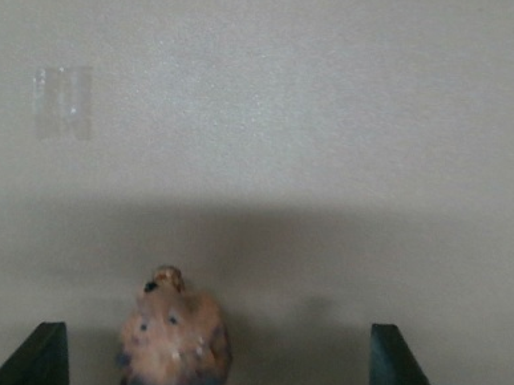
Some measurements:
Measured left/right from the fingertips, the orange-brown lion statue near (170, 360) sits 1.1 centimetres to the left.
